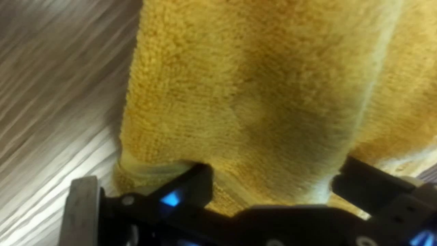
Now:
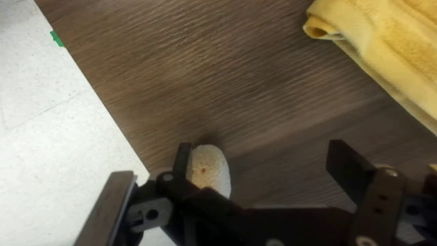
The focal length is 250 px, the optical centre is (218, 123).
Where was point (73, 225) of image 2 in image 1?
out of view
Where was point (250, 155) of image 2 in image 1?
out of view
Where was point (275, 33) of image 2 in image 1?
out of view
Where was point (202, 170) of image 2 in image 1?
out of view
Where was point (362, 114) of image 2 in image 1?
out of view
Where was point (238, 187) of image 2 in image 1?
out of view
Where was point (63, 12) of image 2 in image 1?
out of view
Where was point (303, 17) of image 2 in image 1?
out of view
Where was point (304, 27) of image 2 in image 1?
out of view
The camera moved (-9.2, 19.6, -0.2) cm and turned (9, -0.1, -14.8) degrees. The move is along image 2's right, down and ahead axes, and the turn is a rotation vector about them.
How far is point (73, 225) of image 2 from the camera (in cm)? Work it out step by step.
In image 1: out of view, so can't triangulate
Estimated depth: about 108.8 cm
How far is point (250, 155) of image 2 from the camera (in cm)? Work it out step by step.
In image 1: out of view, so can't triangulate
Estimated depth: about 20.8 cm
